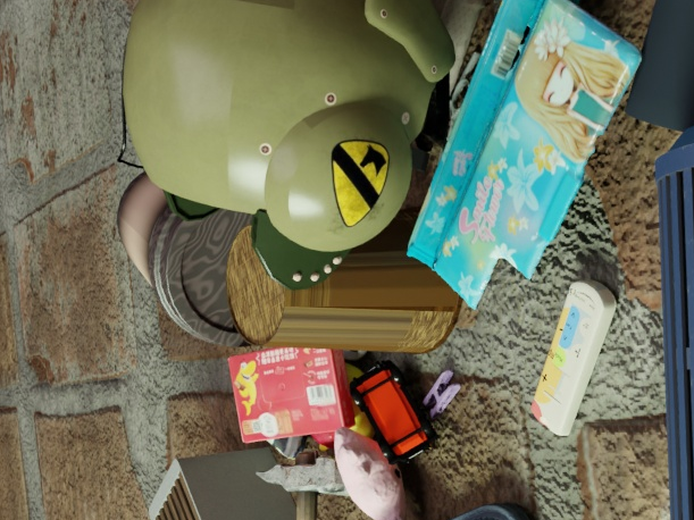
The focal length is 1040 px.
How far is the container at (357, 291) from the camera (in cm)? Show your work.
Edges: (227, 299), (461, 300)
True size ~ 20.1 cm
Size in the image = sqrt((461 - 227)**2 + (300 - 299)**2) = 234 px
Distance from the camera = focal length * true size / size in the image = 1040 * 20.1 / 234 = 89.3 cm
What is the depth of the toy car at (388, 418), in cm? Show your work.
Edges: (365, 371), (420, 453)
True size ~ 9.0 cm
Size in the image = sqrt((420 - 365)**2 + (453 - 371)**2) = 99 px
Distance from the camera = focal length * true size / size in the image = 1040 * 9.0 / 99 = 94.5 cm
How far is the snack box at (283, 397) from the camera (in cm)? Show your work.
Edges: (234, 396), (351, 397)
True size ~ 11.4 cm
Size in the image = sqrt((351 - 234)**2 + (397 - 396)**2) = 117 px
Distance from the camera = focal length * true size / size in the image = 1040 * 11.4 / 117 = 101.3 cm
